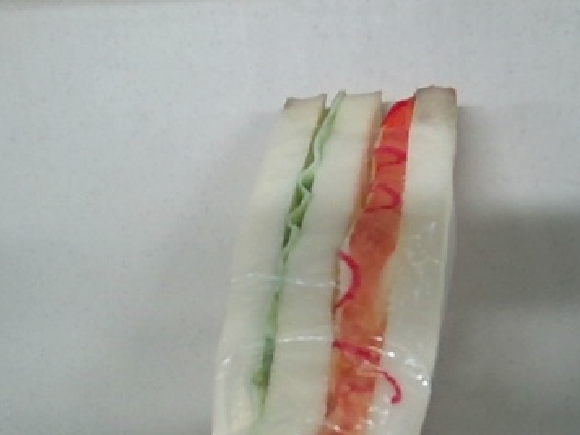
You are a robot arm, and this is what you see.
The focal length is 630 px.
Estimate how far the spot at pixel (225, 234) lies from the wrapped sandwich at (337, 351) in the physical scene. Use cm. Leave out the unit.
8.0

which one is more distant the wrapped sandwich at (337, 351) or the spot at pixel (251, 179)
spot at pixel (251, 179)

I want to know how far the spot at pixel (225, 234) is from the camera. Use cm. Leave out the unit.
20.9

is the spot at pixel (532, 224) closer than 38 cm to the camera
Yes

